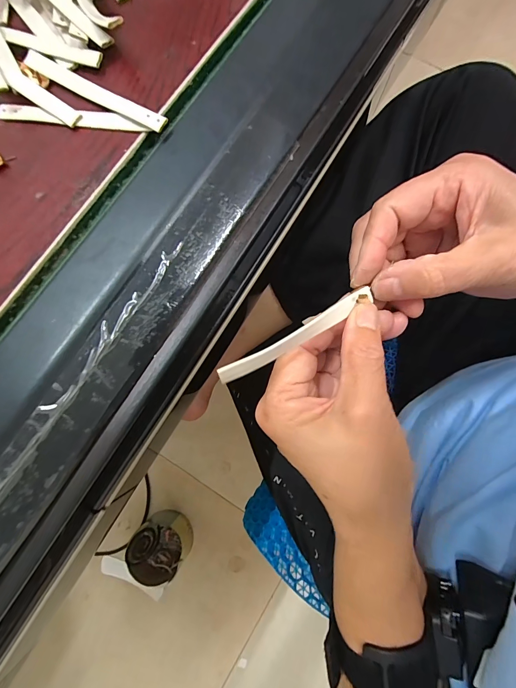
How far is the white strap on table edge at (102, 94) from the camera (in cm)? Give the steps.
Endpoints: (31, 60), (163, 127)
Physical span: about 8.7 cm
Span in the image = sqrt((163 - 31)^2 + (127 - 60)^2) = 148 px
Focal length: about 320 px
Distance = focal length * physical span / span in the image = 320 * 8.7 / 148 = 18.8 cm
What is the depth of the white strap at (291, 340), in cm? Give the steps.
Endpoints: (220, 381), (371, 293)
Physical span: about 9.0 cm
Span in the image = sqrt((371 - 220)^2 + (381 - 293)^2) = 175 px
Distance = focal length * physical span / span in the image = 320 * 9.0 / 175 = 16.5 cm
